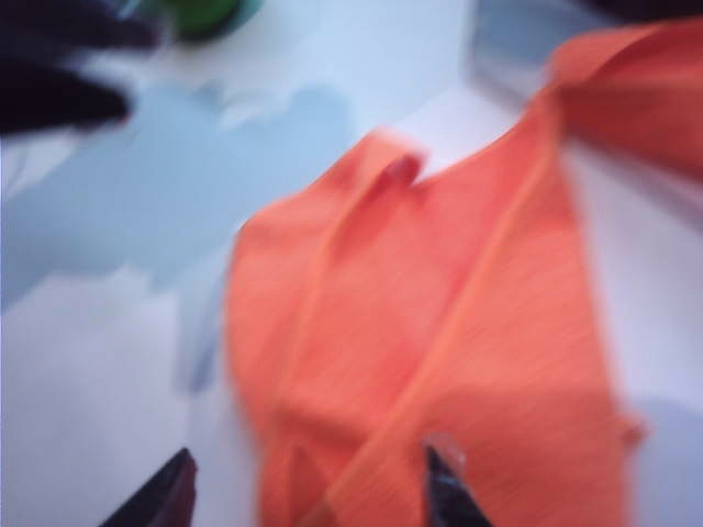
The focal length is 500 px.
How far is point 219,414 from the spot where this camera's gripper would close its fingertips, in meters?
0.118

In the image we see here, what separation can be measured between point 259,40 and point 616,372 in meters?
0.248

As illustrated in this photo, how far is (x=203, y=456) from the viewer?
196mm

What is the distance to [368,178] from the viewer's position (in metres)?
0.203

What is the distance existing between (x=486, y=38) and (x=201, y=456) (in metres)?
0.224

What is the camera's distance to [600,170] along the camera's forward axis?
0.197 metres

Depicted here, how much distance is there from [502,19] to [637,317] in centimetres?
15.5

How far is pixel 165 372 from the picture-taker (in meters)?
0.216

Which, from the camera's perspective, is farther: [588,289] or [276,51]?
[276,51]

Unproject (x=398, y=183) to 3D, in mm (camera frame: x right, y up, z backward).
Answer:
(17, 33, -209)

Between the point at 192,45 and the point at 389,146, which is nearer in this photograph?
the point at 389,146

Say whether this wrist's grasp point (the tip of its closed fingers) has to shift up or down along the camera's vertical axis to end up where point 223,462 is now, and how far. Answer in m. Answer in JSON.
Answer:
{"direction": "down", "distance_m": 0.040}

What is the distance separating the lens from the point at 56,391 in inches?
8.98

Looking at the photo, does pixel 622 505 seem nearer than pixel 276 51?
Yes

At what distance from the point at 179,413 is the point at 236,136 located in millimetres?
139

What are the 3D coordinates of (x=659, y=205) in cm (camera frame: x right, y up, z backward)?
(11.1, 2.1, -18.5)

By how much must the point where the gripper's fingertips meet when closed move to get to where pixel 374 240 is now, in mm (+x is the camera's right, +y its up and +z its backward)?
(15, 45, -97)

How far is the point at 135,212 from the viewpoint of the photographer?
0.850 ft

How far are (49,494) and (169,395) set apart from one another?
6.4 centimetres

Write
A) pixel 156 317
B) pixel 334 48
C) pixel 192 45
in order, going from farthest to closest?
pixel 192 45 > pixel 334 48 > pixel 156 317

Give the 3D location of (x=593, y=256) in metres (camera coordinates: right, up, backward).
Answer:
(0.087, 0.002, -0.184)

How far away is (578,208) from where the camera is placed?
0.192 meters

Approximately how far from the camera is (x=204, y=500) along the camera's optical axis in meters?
0.189

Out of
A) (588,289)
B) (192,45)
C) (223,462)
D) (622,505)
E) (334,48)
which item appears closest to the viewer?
(622,505)

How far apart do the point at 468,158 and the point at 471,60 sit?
0.183ft

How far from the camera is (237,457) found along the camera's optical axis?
19.2 cm

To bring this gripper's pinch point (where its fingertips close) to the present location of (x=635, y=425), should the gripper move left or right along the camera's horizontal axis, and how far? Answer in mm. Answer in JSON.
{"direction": "right", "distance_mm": 95}
